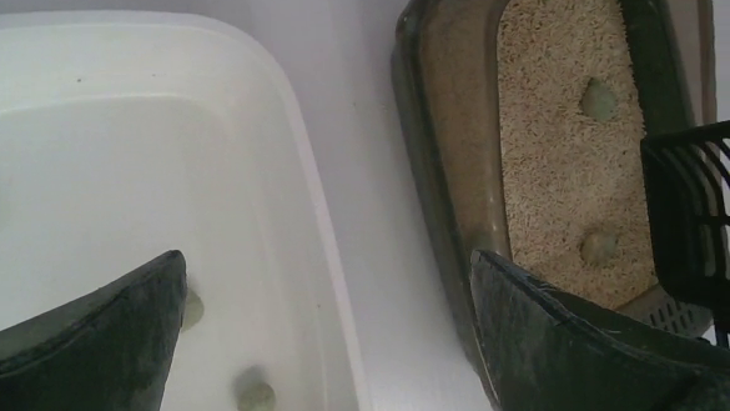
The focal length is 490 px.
The distance separating the tan litter from the fingertips is 34.9cm.
The distance separating the black slotted scoop from the fingertips is 27.7cm.
The distance separating the white tub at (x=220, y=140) from the fingertips is 21.1cm.
The distance separating the litter box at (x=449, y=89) from the fingertips is 19.7cm.
